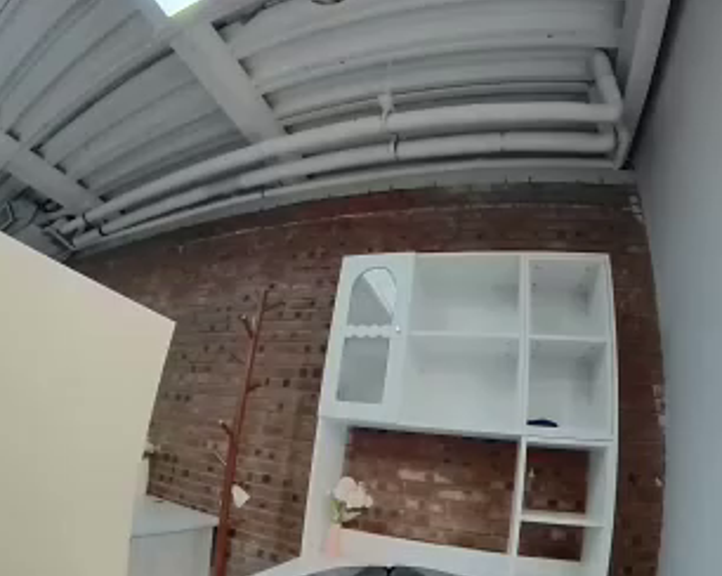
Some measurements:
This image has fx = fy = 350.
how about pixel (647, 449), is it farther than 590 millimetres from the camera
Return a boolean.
True

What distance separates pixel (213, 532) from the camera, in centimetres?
Approximately 134.1 centimetres.

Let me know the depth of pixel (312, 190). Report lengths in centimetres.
220.4 centimetres, roughly.

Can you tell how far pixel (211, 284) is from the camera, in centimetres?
Close to 220.1 centimetres.

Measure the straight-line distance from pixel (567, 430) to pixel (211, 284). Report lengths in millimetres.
Roughly 2068 millimetres.

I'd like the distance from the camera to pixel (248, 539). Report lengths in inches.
Estimated at 54.2 inches.

